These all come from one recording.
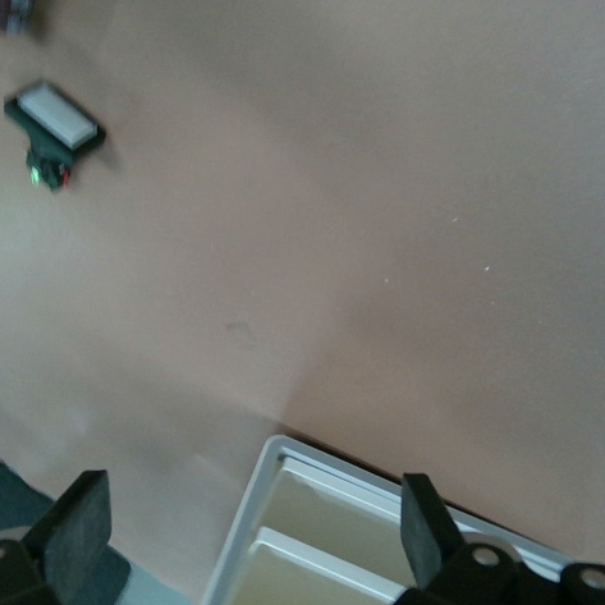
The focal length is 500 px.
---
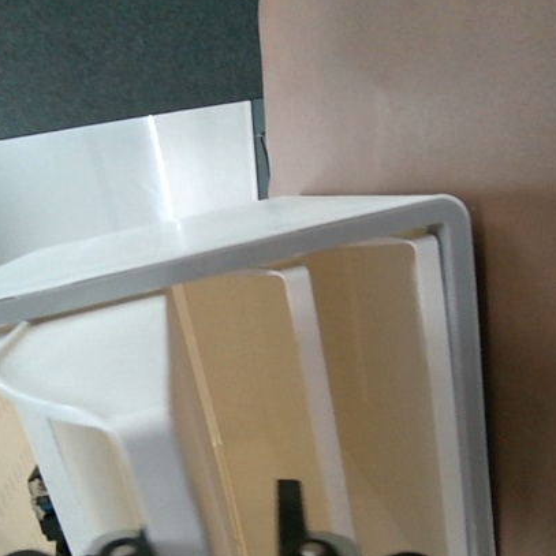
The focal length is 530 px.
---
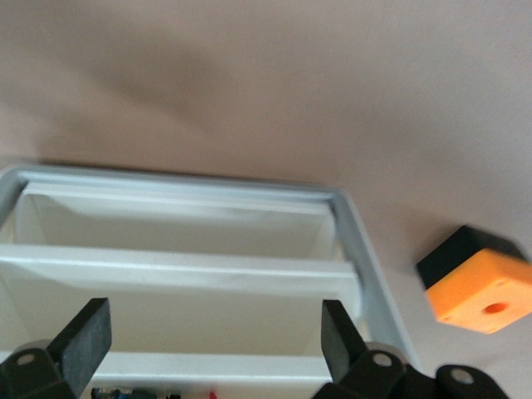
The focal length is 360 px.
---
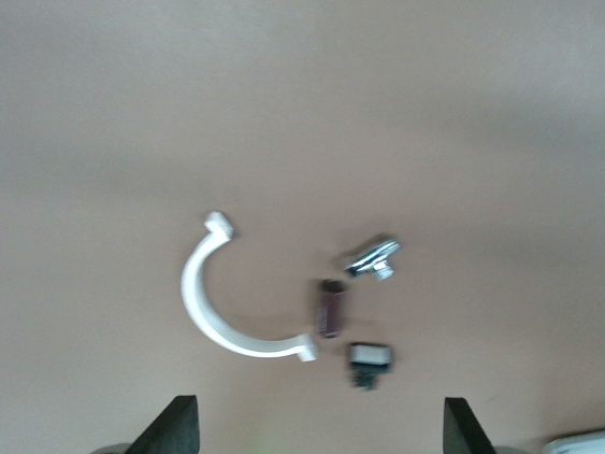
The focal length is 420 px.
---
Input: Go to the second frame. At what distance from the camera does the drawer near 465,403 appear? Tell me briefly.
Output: Close to 11 inches.
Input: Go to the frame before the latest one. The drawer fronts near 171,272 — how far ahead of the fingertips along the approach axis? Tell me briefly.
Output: About 3 inches, forward only.
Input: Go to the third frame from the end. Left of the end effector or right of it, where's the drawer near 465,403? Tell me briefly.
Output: I'm going with right.
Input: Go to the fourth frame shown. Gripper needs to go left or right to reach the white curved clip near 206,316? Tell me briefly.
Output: From what I can see, left.
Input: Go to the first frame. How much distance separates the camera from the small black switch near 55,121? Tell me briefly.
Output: It's roughly 12 inches from the lens.
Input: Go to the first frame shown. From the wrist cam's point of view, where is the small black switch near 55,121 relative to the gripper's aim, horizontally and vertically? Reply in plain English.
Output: Needs 5 inches to the left and 6 inches up to point at the small black switch near 55,121.
